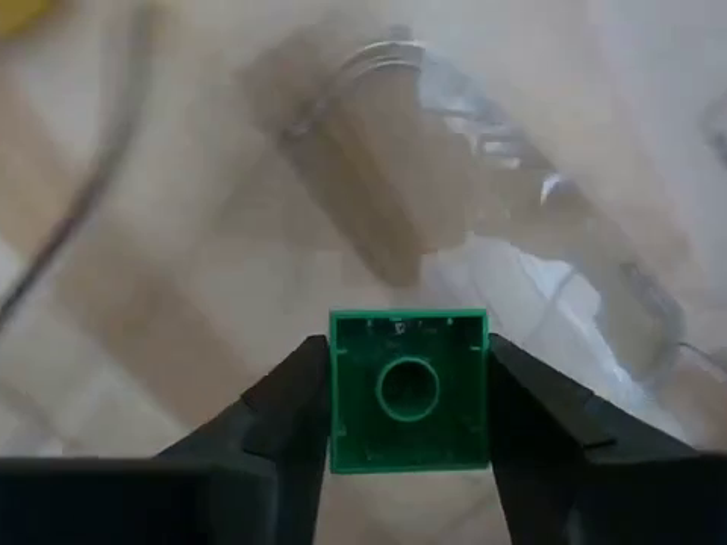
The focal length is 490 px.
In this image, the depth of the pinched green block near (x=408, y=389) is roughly 3.5 inches.
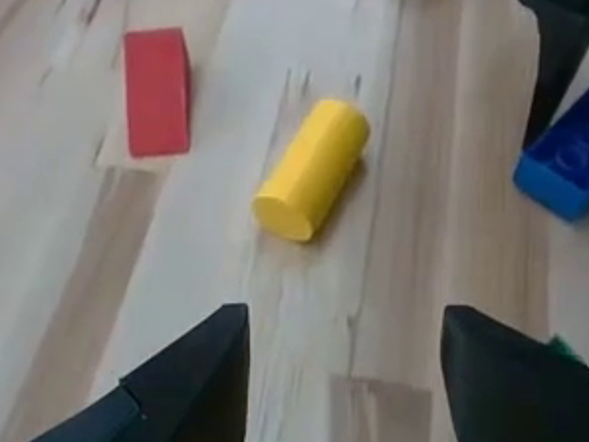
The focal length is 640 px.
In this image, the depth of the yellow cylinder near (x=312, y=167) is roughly 10.8 inches.
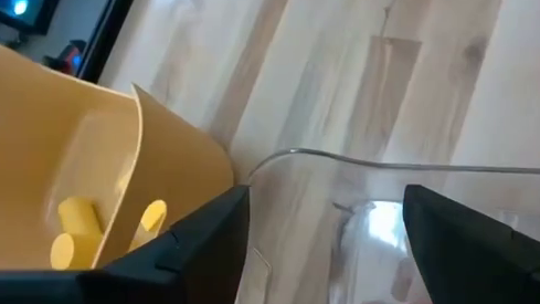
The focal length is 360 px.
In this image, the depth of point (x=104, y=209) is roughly 15.0 inches.
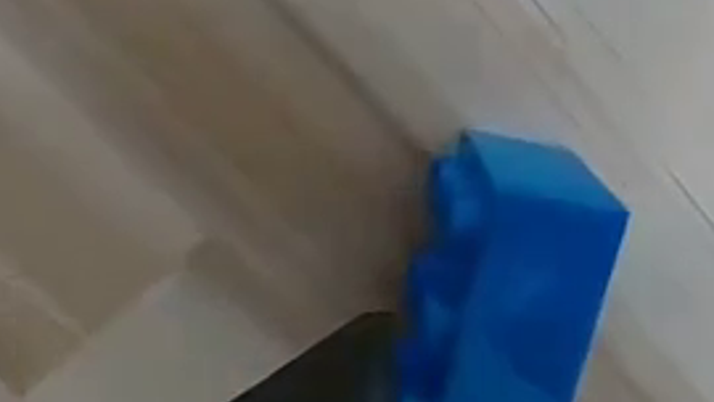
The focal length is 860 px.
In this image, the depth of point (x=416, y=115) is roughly 5.6 inches.
